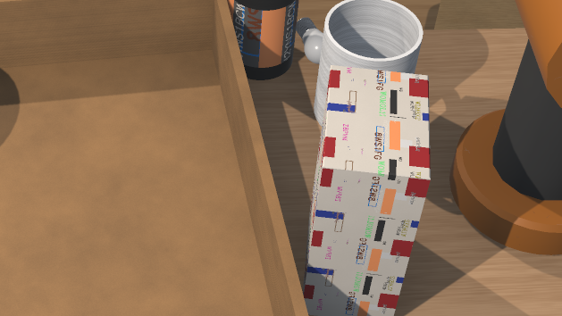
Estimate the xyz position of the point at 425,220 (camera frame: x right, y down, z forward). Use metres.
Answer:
(0.111, 0.048, 0.779)

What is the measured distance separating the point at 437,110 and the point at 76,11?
314 millimetres

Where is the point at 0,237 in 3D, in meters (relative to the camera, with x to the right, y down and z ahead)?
(-0.206, 0.058, 0.736)

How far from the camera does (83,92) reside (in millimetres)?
841

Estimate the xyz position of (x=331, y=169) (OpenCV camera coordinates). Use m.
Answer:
(0.030, 0.007, 0.597)

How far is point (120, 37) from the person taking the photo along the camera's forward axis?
0.855m

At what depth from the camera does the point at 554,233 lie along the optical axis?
29.12 inches

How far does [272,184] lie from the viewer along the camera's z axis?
0.693m

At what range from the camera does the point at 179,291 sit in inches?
28.17

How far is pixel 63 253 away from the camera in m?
0.730

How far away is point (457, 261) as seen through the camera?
0.754 metres

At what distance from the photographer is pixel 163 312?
2.305ft

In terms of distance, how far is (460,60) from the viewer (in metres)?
0.905
